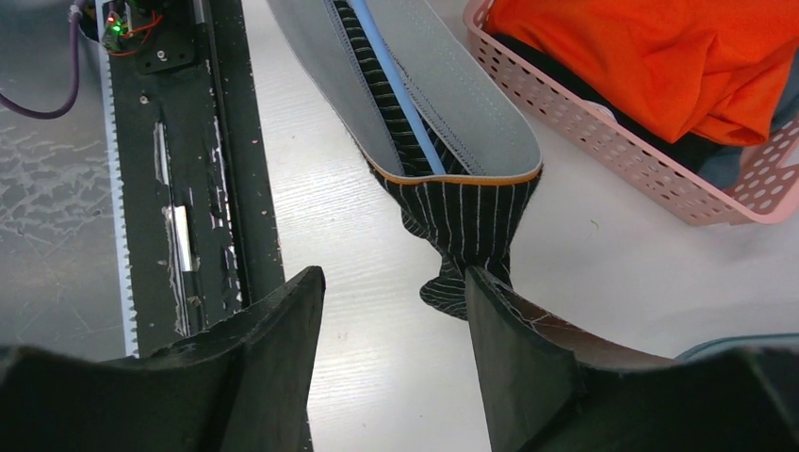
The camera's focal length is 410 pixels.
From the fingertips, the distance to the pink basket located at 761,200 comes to 13.2in.
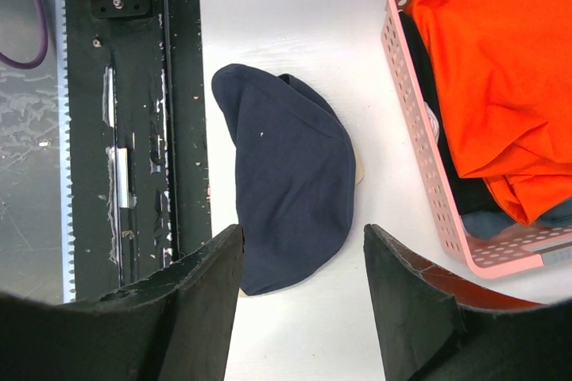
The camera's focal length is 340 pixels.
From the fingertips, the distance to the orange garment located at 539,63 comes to 11.0in.
